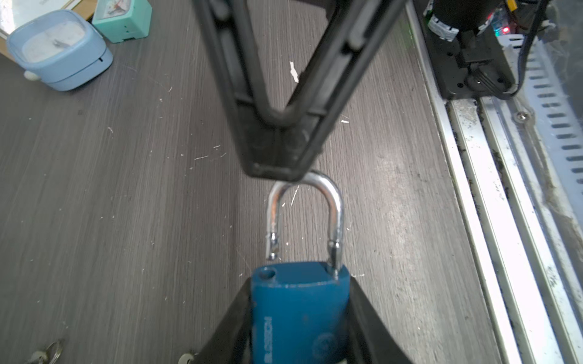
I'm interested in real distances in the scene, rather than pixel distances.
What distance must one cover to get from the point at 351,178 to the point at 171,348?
22.7 centimetres

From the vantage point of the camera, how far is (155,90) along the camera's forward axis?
27.5 cm

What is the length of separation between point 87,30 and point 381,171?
40.7cm

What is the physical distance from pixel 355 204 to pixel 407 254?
6.2 centimetres

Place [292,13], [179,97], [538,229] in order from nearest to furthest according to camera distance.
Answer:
[538,229], [179,97], [292,13]

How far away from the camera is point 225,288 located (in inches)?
7.71

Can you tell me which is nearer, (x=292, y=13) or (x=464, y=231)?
(x=464, y=231)

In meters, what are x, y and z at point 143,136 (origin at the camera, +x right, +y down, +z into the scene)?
(-0.196, -0.045, 0.256)

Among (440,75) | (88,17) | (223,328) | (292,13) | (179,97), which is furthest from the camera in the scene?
(88,17)

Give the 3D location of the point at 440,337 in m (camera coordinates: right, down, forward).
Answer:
(0.118, 0.128, 0.170)

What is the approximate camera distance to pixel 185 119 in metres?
0.256

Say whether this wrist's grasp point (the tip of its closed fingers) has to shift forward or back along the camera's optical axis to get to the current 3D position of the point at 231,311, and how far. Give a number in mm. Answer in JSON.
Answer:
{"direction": "back", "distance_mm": 23}

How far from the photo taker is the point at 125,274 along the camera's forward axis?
0.209 m

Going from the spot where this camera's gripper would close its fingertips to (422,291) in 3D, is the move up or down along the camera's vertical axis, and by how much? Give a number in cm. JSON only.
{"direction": "down", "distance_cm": 4.7}

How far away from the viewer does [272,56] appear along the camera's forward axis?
0.271 m

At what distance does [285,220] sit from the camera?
209 millimetres

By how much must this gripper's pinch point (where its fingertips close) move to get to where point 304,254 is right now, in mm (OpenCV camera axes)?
(6, 22, 104)

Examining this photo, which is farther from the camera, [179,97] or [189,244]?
[179,97]

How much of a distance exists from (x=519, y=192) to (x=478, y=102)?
99mm

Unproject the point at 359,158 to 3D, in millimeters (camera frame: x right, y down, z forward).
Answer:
(66, -16, 220)

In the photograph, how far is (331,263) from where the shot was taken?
7.9 cm

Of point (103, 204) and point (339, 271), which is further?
point (103, 204)

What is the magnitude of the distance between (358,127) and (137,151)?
268mm

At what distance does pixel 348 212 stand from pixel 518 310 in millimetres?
155

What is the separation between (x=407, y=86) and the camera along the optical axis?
0.786ft

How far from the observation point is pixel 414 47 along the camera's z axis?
25.4 cm

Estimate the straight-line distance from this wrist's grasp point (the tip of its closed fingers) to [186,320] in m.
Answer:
0.163
